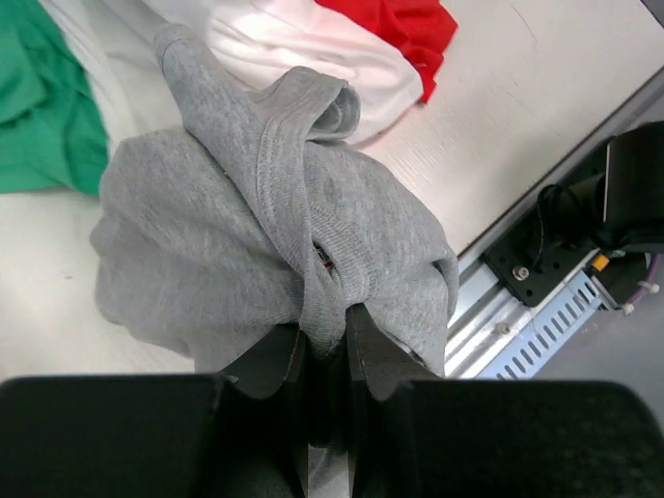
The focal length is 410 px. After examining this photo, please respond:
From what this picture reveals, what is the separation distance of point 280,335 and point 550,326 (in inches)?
14.40

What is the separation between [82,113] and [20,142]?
50 mm

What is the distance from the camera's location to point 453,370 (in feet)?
1.209

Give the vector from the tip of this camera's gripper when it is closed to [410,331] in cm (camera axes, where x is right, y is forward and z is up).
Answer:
(3.0, 0.3, -1.1)

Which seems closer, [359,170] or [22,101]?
[359,170]

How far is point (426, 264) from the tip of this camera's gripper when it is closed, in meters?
0.042

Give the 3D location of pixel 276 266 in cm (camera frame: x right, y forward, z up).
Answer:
(-1.7, 11.9, -0.3)

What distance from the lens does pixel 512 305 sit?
1.264ft

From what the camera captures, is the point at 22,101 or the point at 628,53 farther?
the point at 628,53

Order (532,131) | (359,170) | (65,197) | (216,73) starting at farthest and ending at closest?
1. (532,131)
2. (65,197)
3. (359,170)
4. (216,73)

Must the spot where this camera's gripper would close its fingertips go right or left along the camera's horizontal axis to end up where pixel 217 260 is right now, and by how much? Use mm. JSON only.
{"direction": "left", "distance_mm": 36}

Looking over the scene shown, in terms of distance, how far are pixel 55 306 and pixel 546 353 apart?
1.426ft

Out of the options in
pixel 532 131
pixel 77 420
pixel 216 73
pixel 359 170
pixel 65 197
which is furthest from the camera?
pixel 532 131

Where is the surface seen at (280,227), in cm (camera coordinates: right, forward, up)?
(-1.5, 11.3, 0.8)

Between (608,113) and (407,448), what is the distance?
1.699ft

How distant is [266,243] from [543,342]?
356mm

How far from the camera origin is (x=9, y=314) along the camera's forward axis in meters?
0.319

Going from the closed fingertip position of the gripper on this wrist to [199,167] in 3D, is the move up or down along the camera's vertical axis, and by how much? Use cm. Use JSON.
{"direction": "up", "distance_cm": 4.4}

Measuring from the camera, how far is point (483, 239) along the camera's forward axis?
38.9cm

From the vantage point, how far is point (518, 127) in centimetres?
41.0

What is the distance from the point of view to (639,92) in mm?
441

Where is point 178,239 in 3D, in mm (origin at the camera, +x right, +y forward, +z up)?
(-52, 136, 5)

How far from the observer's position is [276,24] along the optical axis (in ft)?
0.961

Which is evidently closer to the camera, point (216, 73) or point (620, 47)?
point (216, 73)

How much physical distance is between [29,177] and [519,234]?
1.395ft

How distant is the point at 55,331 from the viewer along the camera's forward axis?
0.323 m

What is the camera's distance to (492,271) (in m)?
0.388
